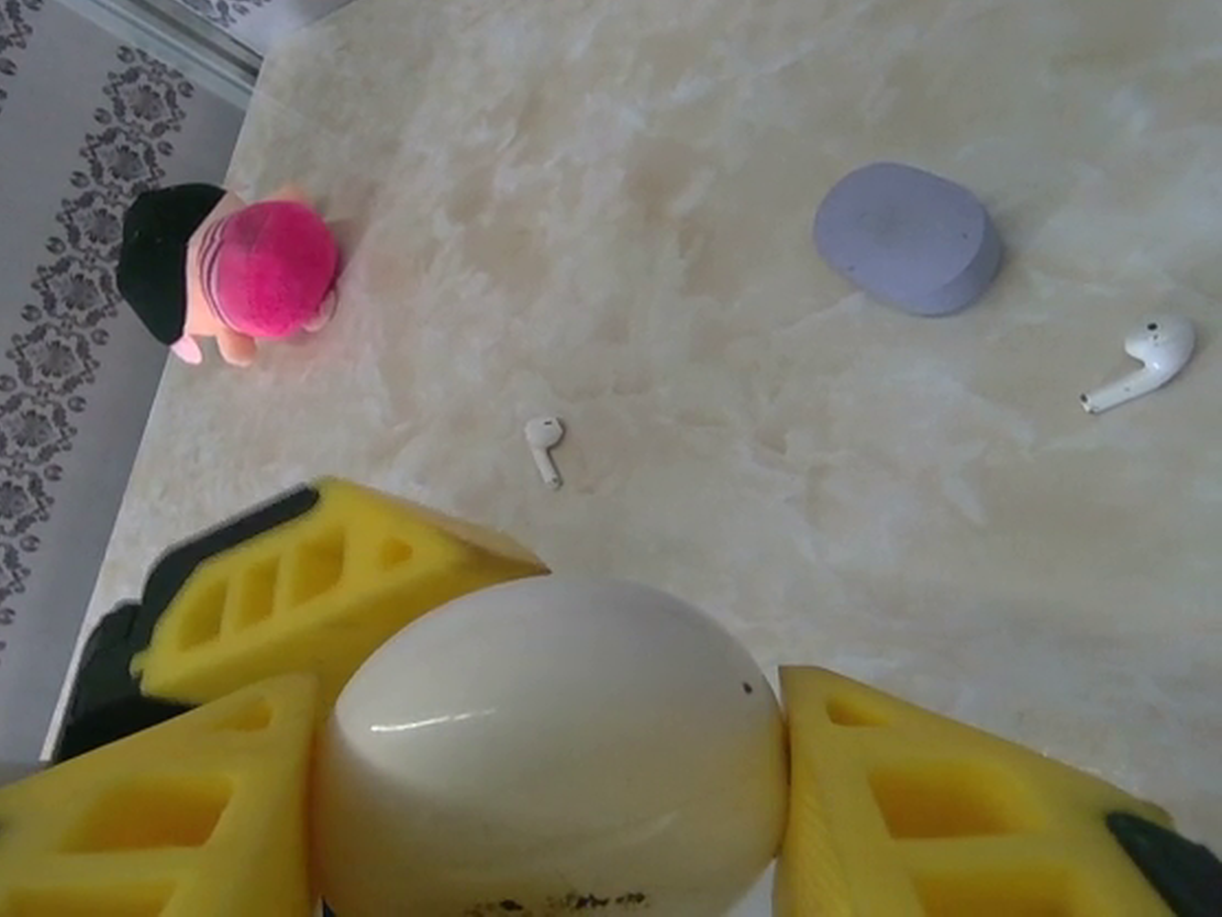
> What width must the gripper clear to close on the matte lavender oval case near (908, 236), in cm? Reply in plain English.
About 6.0 centimetres.
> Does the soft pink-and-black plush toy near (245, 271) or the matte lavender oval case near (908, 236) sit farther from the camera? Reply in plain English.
The soft pink-and-black plush toy is further.
